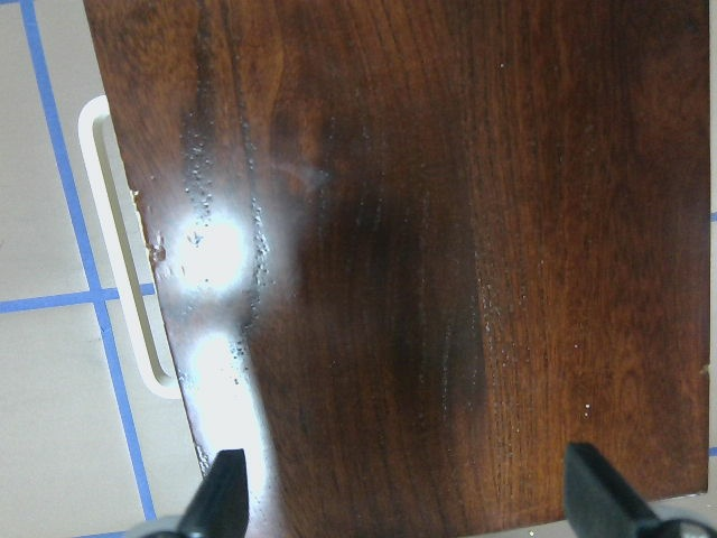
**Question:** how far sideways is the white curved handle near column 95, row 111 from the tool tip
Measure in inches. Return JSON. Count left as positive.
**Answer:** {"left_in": 5.8}

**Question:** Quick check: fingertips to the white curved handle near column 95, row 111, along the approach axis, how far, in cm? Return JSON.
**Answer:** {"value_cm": 11.6}

